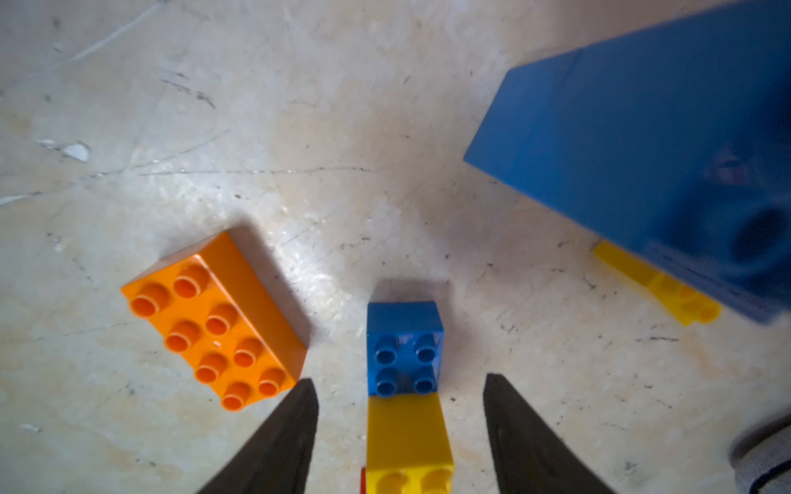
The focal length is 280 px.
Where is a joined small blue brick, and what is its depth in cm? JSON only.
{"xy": [404, 346], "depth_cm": 11.4}
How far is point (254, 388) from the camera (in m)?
0.12
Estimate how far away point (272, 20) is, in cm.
8.7
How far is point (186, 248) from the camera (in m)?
0.11
